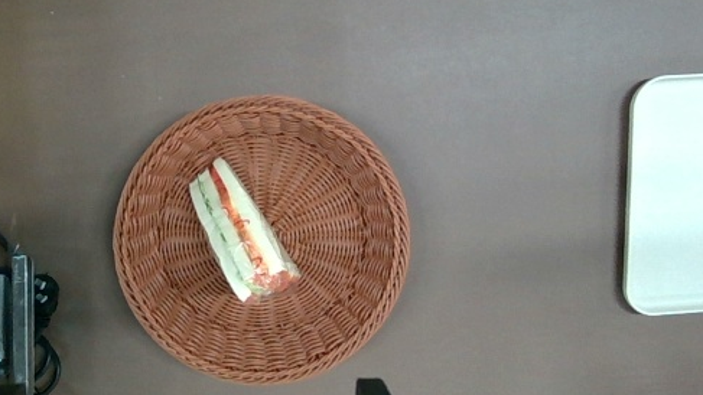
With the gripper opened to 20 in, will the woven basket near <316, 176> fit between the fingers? Yes
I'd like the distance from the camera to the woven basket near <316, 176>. 58.3 cm
